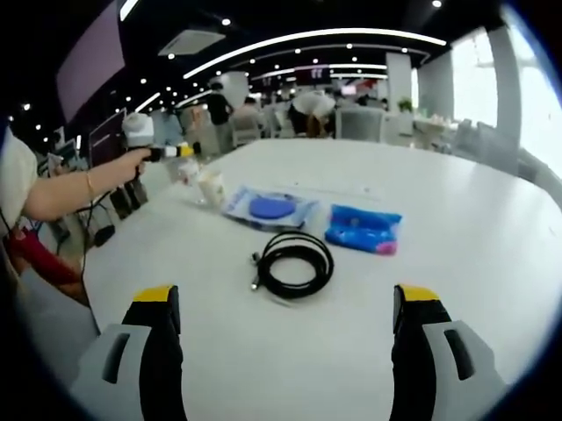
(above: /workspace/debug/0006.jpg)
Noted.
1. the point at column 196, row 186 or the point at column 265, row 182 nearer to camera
the point at column 196, row 186
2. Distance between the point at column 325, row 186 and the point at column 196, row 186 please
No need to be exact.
roughly 34 cm
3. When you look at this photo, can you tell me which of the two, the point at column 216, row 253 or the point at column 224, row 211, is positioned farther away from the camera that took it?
the point at column 224, row 211
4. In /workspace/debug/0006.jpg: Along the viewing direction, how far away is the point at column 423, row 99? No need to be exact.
roughly 336 cm
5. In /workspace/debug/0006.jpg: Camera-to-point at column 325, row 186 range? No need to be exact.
roughly 48 cm
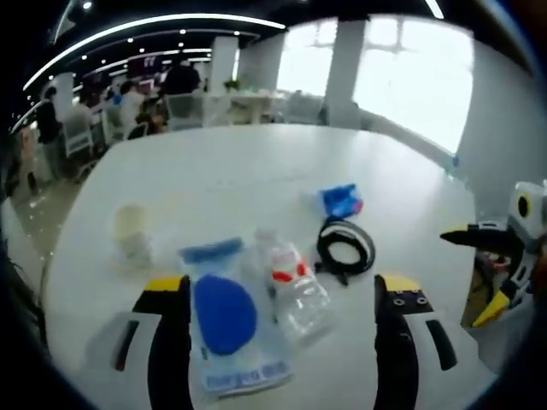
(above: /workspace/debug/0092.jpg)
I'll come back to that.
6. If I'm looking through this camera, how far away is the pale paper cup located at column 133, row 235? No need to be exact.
roughly 17 cm
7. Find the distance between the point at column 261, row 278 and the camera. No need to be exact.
roughly 24 cm
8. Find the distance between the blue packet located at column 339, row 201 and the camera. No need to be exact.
roughly 40 cm
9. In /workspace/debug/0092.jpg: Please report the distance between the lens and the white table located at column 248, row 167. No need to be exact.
roughly 51 cm
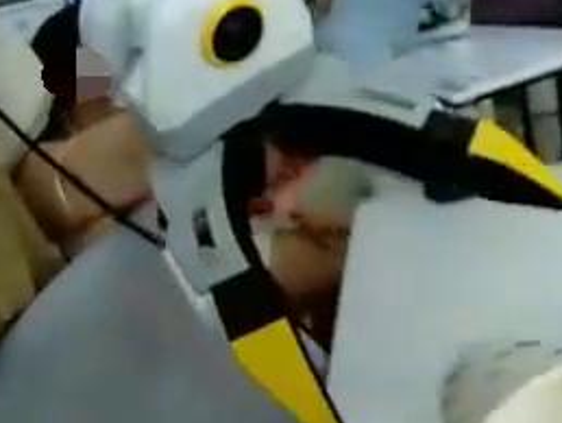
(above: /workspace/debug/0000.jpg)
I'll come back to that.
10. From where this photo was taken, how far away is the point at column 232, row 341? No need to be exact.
roughly 14 cm
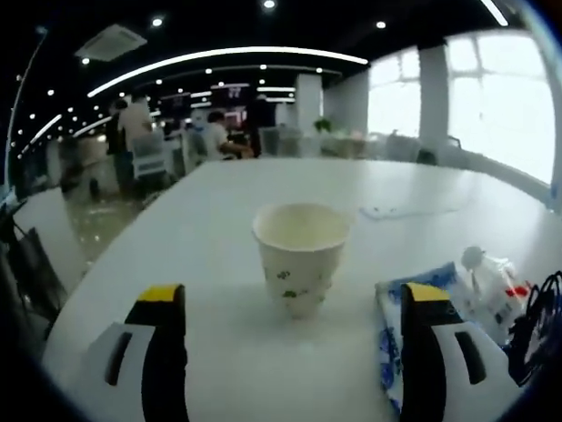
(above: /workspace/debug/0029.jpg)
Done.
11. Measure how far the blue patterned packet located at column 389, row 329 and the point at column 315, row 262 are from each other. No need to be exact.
roughly 9 cm
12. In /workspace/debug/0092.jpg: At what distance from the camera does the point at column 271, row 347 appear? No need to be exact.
roughly 16 cm
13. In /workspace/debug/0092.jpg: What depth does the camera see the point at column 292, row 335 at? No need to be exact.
roughly 18 cm
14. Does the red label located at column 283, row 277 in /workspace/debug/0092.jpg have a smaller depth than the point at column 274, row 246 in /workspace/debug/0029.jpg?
no
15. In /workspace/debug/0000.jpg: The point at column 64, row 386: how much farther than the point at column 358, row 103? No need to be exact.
roughly 4 cm
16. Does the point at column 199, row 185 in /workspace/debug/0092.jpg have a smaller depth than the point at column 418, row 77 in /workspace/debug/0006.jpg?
yes
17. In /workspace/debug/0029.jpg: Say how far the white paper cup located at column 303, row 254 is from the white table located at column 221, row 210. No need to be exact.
roughly 26 cm
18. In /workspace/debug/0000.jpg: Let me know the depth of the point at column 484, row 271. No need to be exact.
roughly 39 cm
